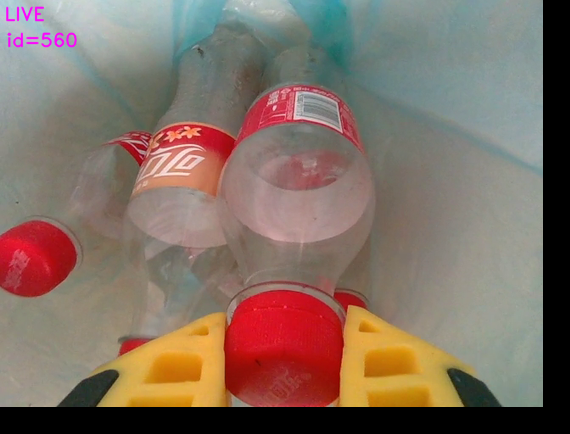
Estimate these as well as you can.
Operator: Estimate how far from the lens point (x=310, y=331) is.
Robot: 7.5 centimeters
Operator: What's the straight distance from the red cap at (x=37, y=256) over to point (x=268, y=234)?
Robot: 9.7 centimeters
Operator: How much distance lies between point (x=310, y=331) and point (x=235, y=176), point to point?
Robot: 6.7 centimeters
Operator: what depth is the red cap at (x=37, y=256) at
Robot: 13.4 centimeters
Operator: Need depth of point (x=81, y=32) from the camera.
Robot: 19.6 centimeters
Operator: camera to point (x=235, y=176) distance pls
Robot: 12.4 centimeters
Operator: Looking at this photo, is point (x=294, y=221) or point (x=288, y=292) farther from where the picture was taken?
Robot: point (x=294, y=221)
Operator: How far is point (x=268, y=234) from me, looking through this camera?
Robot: 11.1 centimeters
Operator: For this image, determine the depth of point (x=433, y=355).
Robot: 6.6 centimeters
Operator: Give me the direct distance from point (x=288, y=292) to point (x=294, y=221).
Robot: 3.3 centimeters
